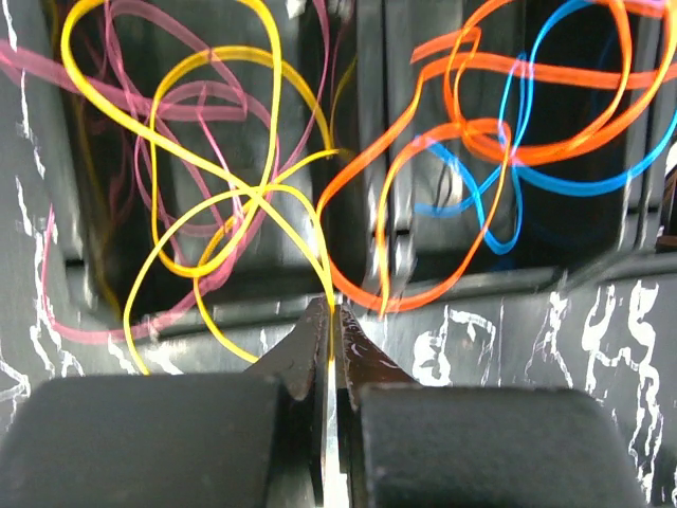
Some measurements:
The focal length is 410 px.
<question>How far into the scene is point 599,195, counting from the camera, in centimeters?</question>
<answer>19.6</answer>
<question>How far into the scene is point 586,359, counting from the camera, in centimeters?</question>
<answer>30.2</answer>
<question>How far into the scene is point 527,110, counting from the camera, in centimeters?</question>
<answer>23.2</answer>
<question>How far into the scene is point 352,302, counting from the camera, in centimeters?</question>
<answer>19.1</answer>
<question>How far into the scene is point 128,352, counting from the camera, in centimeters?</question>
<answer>23.3</answer>
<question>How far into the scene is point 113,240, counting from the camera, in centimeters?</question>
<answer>16.8</answer>
